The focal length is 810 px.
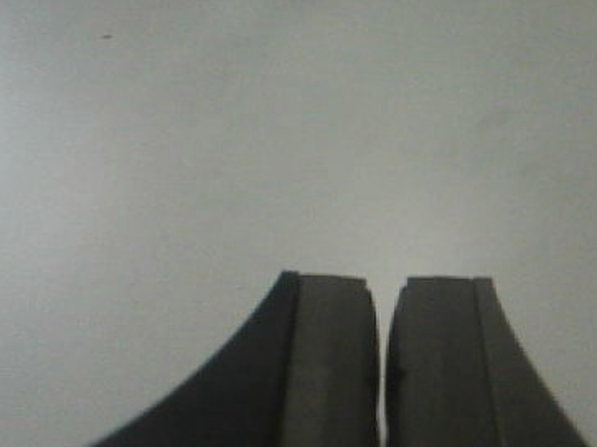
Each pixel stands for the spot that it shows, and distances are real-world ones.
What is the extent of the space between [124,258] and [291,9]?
0.916 m

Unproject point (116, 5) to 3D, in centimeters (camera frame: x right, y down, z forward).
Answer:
(-48.8, -58.6, 220.9)

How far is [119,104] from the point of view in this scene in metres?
1.836

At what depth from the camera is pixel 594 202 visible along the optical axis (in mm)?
1407

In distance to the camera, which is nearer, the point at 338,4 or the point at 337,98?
the point at 337,98

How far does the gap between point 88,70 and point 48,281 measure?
27.27 inches

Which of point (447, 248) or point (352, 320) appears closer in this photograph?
point (352, 320)

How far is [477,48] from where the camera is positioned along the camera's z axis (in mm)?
1836

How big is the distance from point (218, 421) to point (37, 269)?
4.797 ft

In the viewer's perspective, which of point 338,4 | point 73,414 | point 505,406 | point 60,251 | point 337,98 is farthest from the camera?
point 338,4

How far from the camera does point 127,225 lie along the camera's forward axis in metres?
1.535

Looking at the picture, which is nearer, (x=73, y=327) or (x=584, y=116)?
(x=73, y=327)

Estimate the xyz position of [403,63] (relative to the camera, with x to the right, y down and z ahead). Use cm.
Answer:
(23.7, -36.3, 182.9)

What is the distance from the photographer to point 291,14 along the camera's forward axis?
81.42 inches

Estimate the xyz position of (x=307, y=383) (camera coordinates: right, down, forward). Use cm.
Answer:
(0.1, 1.9, 9.8)

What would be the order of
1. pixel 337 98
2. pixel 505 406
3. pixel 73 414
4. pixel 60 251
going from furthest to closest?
pixel 337 98
pixel 60 251
pixel 73 414
pixel 505 406

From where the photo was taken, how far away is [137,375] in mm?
1282

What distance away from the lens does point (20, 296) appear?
4.729ft

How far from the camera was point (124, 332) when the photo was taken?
1348 mm

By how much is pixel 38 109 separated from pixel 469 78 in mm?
955

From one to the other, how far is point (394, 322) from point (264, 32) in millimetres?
1970

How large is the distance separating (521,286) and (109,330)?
0.656m

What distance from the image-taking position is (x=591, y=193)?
142.7cm
